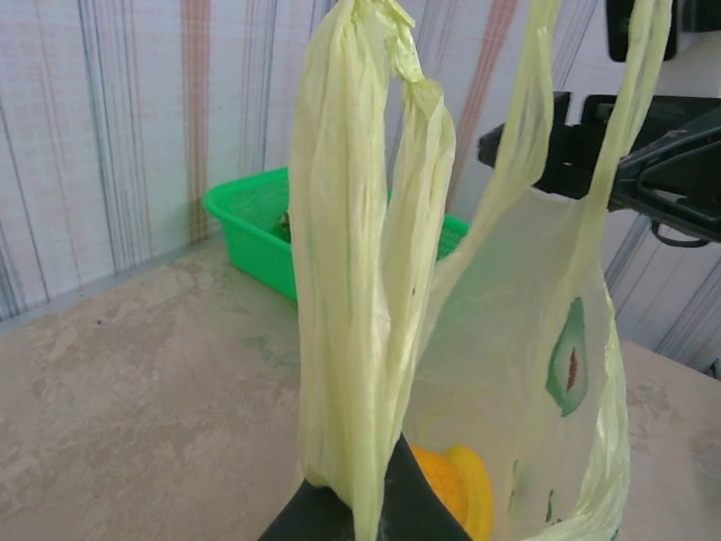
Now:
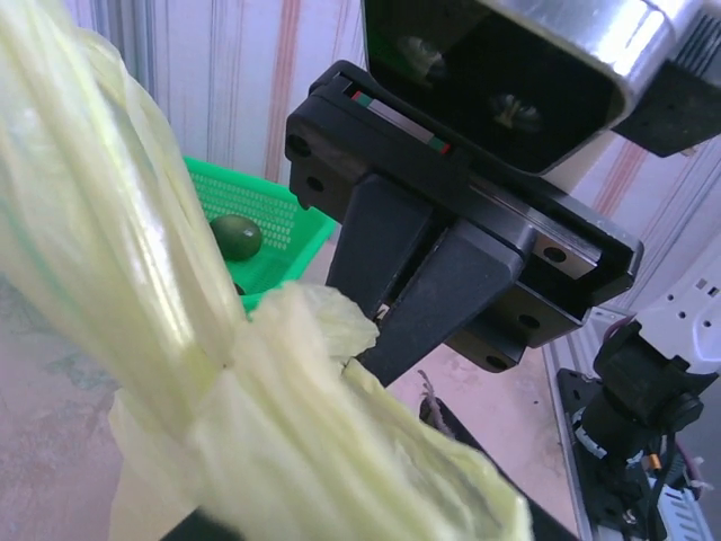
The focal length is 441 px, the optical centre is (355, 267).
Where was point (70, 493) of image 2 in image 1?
[257, 447]
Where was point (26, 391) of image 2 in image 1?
[230, 357]
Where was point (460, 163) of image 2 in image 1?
out of view
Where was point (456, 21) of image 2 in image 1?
out of view
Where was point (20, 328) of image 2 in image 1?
[228, 306]
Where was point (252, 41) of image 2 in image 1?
[445, 86]
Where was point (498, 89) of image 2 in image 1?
out of view
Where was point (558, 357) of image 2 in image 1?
out of view
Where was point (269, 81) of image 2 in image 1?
[454, 123]
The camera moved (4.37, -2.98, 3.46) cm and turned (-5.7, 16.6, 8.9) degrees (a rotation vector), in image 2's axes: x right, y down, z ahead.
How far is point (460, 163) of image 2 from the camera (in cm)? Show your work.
Match in image 1: out of view, so can't triangulate
Depth ≈ 11.3 cm
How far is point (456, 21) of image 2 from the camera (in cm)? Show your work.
Match in image 1: out of view, so can't triangulate
Depth ≈ 6.0 cm
